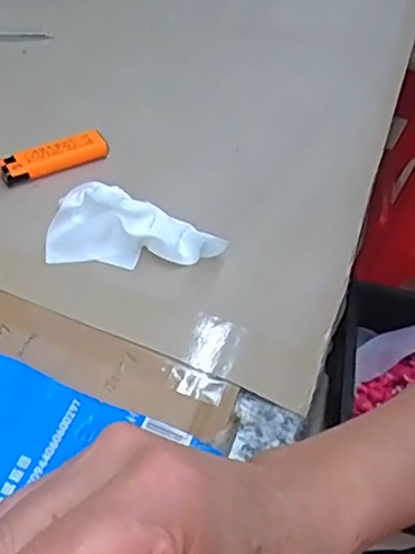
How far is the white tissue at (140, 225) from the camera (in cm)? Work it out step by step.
Edge pixels: (47, 228), (227, 241)
True span ≈ 11.6 cm
Span in pixels = sqrt((227 - 47)^2 + (241 - 228)^2) = 180 px
Focal length ≈ 650 px
Distance from the camera = focal length * true span / span in pixels = 650 * 11.6 / 180 = 41.9 cm
